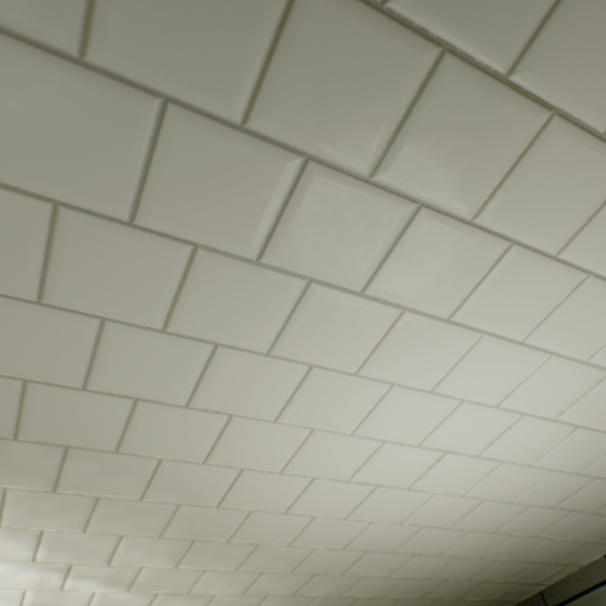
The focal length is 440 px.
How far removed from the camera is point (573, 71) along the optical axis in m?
0.71

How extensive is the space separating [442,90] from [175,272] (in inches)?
23.8

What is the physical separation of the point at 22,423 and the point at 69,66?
2.99 feet

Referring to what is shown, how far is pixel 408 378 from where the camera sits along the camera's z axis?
47.6 inches

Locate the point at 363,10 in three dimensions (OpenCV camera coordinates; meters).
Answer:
(0.09, -0.44, 0.62)

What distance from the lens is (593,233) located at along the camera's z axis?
3.10ft

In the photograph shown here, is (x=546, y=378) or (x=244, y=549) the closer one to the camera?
(x=546, y=378)

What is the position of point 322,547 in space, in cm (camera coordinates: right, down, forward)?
(8, 99, 188)

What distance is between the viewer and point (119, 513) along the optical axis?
151 cm

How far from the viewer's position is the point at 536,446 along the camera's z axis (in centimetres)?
154

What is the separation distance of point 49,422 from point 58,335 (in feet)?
1.04

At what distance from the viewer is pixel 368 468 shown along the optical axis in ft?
4.94

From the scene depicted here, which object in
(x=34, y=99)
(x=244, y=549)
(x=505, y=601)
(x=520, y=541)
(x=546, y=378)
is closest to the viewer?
(x=34, y=99)

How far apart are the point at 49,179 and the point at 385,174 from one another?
1.93 feet

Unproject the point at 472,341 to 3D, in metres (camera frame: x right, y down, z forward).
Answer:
(0.44, 0.09, 1.14)

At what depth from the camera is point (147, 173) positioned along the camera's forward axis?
2.46 ft

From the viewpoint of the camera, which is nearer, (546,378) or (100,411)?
(100,411)

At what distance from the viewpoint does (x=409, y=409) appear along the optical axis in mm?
1309

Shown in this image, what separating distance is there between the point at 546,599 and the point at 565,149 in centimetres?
280

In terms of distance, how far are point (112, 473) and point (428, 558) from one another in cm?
152

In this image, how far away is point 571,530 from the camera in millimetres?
2092

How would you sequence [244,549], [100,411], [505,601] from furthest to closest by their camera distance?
[505,601] → [244,549] → [100,411]
